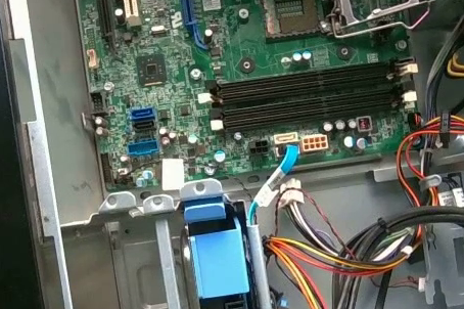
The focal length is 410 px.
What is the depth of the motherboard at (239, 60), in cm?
31.0
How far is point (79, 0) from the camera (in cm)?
30.4
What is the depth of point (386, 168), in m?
0.32
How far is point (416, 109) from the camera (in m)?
0.31
